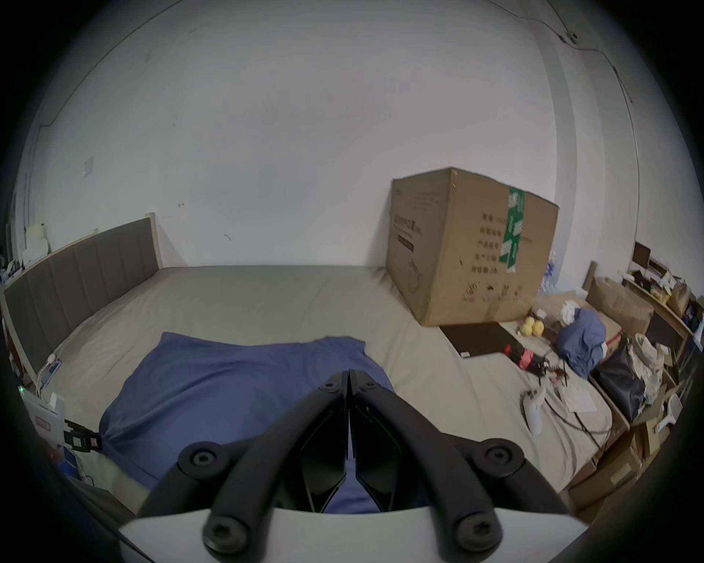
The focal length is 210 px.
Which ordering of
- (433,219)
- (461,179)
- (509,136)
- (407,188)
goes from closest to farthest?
(461,179) → (433,219) → (407,188) → (509,136)

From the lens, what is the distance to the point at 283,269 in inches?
41.76

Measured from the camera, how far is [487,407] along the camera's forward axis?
0.348 meters

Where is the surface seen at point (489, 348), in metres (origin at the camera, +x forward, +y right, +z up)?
(0.538, 0.428, -0.205)

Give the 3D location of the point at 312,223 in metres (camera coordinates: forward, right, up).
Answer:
(1.079, -0.211, 0.314)

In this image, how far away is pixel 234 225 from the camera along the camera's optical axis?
1037mm

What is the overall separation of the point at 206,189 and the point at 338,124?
822 millimetres

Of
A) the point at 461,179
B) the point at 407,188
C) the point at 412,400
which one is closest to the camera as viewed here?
the point at 412,400

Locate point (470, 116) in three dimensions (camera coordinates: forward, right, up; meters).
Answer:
(0.847, 0.707, 0.990)

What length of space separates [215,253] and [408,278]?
110.0cm

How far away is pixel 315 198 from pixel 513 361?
43.48 inches

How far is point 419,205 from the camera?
0.696 metres

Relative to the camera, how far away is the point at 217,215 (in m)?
1.001

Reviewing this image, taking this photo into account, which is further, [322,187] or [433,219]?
[322,187]

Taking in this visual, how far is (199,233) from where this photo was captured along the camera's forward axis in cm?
102.4

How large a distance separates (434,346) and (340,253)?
0.756m

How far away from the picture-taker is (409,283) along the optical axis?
0.790m

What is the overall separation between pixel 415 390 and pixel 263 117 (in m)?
1.335

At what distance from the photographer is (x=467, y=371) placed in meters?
0.457

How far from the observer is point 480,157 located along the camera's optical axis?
3.156 feet

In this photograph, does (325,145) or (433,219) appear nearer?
(433,219)

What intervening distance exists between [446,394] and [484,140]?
137.0cm

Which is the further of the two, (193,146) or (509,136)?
(509,136)
